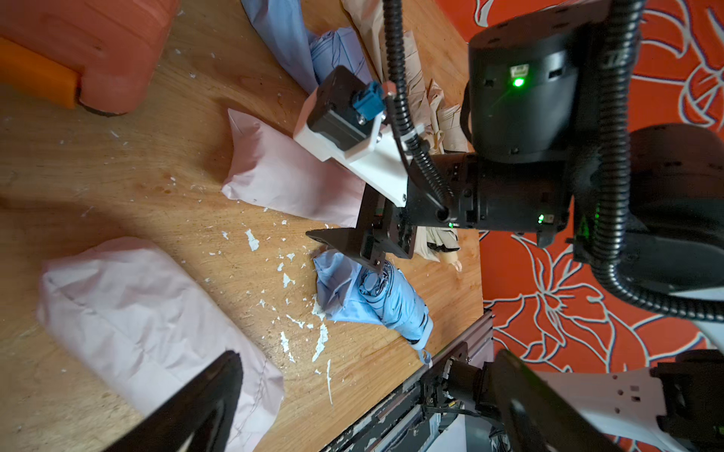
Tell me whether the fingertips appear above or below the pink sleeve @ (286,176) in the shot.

Below.

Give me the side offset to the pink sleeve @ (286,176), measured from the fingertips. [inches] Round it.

3 in to the left.

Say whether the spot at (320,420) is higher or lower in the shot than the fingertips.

Lower.

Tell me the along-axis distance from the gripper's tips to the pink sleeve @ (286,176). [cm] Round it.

~15 cm.

